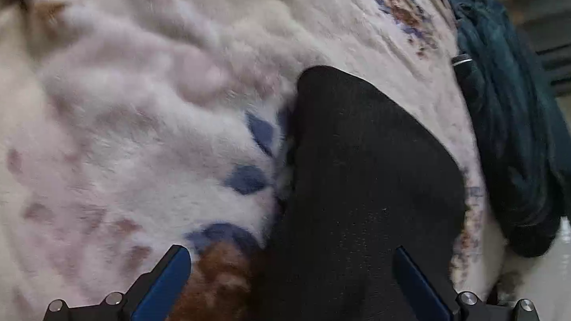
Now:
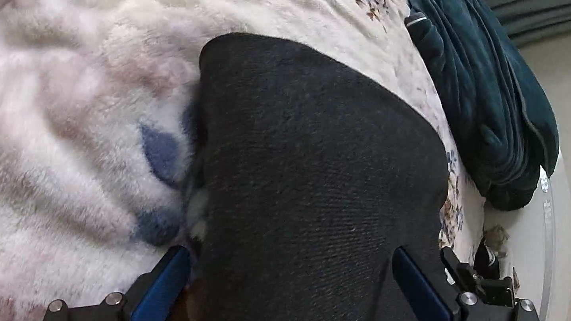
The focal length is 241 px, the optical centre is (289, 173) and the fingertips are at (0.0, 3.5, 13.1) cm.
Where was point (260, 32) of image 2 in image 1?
[336, 65]
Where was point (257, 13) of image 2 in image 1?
[331, 47]
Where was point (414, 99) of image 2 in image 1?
[448, 134]
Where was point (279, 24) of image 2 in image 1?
[347, 59]
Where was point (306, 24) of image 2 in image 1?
[367, 60]
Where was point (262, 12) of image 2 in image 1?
[334, 46]
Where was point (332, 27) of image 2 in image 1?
[387, 64]
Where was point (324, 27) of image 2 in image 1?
[380, 64]
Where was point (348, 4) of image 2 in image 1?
[401, 43]
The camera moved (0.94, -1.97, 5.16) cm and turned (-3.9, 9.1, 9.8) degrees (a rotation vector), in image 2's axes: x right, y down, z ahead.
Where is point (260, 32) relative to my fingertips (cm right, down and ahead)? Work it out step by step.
Match in image 1: (336, 65)
Lens distortion: too large to triangulate
Depth by eye ≈ 12.8 cm
Right of the camera ≈ -1.8 cm
Down from the camera ≈ -8.6 cm
From the fingertips = (right, down, depth) - fingertips = (-1.8, -8.6, 12.8) - (0.0, 3.5, 13.1) = (-1.8, -12.1, -0.3) cm
Between the fingers? no
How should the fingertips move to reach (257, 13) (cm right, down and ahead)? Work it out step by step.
Match in image 1: (331, 47)
Lens distortion: too large to triangulate
Depth by eye ≈ 12.9 cm
Right of the camera ≈ -2.1 cm
Down from the camera ≈ -10.3 cm
From the fingertips = (right, down, depth) - fingertips = (-2.1, -10.3, 12.9) - (0.0, 3.5, 13.1) = (-2.1, -13.8, -0.2) cm
Between the fingers? no
